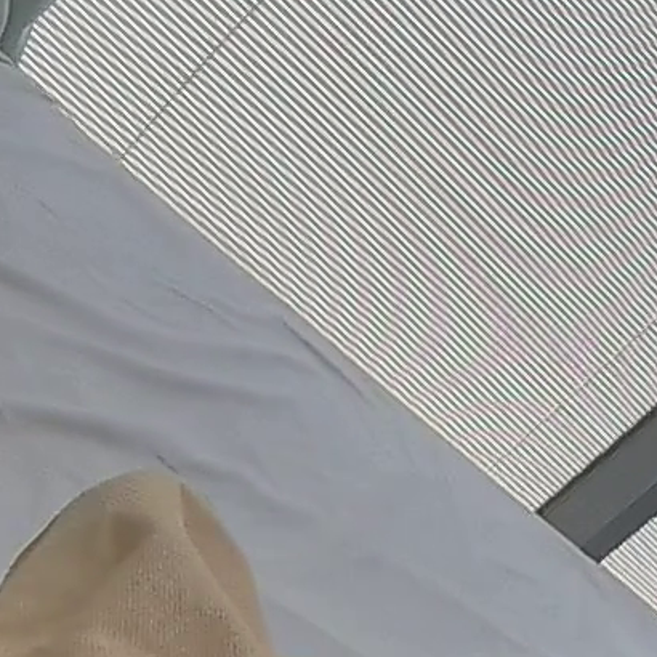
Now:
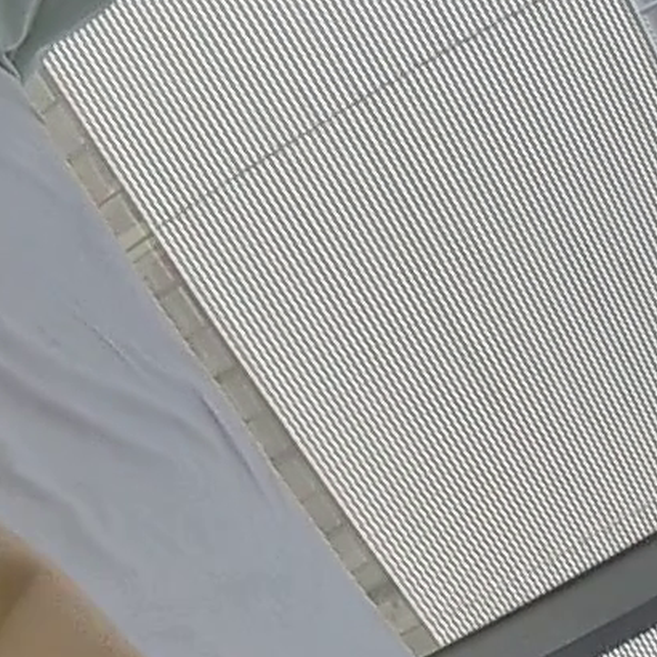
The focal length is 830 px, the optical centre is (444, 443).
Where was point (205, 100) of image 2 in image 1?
[201, 33]
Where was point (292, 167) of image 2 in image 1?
[304, 78]
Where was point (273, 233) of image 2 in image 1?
[301, 147]
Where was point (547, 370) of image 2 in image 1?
[593, 215]
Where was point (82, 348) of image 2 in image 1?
[177, 316]
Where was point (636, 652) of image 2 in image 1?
out of view
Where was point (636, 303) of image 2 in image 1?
out of view
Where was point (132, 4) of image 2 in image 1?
out of view
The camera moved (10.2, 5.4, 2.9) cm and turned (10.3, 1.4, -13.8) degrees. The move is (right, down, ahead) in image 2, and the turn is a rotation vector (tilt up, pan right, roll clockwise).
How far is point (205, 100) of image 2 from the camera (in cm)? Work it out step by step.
Match in image 1: (201, 33)
Lens distortion: too large to triangulate
Estimated depth: about 113.3 cm
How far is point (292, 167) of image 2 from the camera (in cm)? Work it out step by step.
Match in image 1: (304, 78)
Lens distortion: too large to triangulate
Estimated depth: about 119.5 cm
